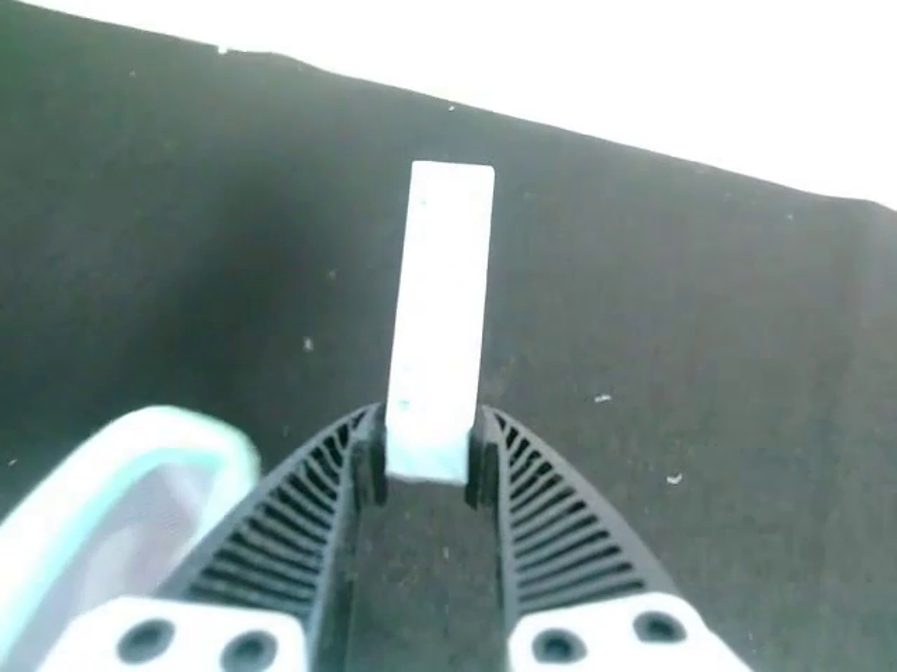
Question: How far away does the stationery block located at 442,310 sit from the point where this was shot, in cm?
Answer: 13.6 centimetres.

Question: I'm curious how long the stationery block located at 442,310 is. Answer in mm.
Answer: 71 millimetres.

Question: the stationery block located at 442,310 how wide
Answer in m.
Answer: 0.019 metres.

